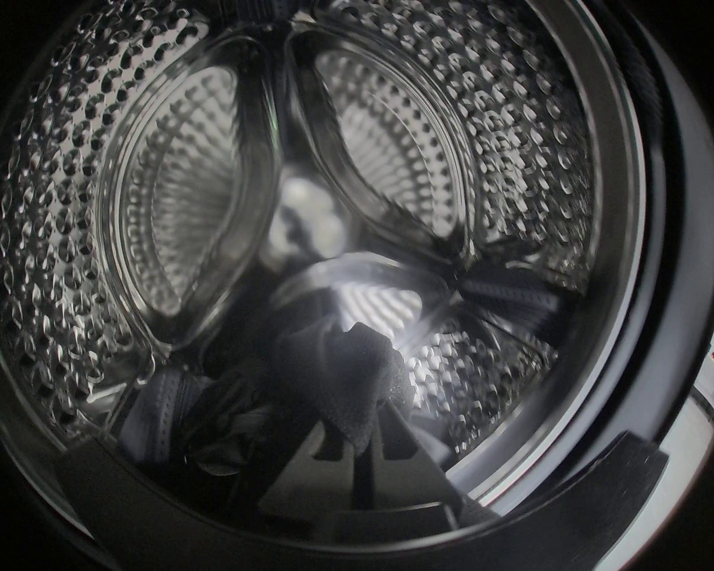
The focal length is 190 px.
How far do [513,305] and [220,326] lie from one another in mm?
337

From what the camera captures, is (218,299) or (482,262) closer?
(218,299)

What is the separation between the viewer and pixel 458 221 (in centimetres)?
27.2

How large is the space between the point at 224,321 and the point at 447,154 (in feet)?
1.22

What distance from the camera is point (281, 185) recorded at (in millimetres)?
158

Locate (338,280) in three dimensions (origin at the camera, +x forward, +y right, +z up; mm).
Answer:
(219, -22, 5)

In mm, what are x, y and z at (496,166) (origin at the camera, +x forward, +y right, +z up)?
(186, 174, 149)

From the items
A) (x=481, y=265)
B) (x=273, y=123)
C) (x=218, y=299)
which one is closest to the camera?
(x=273, y=123)

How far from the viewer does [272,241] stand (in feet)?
0.58

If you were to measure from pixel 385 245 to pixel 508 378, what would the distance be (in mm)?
211

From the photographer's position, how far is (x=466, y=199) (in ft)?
0.83

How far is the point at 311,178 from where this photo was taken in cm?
16.6

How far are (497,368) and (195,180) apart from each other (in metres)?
0.39

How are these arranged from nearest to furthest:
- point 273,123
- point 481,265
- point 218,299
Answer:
point 273,123
point 218,299
point 481,265

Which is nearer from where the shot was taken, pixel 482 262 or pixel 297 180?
pixel 297 180

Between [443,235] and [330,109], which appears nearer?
[330,109]

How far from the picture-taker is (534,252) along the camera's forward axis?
0.18m

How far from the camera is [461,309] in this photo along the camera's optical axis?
27.4cm

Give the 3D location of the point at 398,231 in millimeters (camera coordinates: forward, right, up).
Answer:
(227, 50, 65)

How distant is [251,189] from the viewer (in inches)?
6.03

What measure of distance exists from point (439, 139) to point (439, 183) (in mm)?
66

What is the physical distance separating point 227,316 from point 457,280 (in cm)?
32.0

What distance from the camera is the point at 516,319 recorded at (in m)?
0.18
